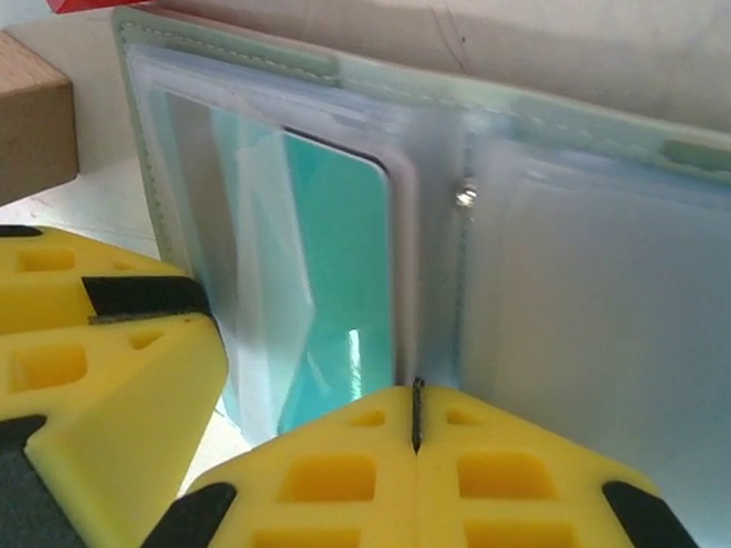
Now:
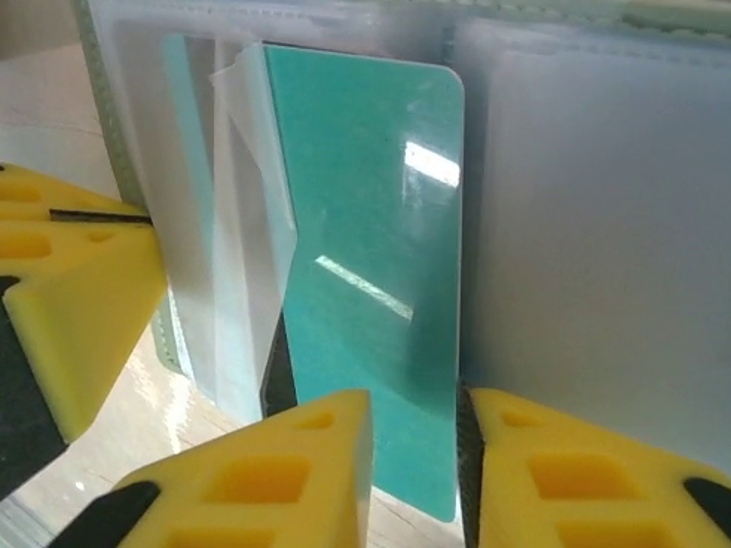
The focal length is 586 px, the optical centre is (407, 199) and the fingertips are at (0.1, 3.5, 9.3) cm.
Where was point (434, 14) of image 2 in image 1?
[457, 120]
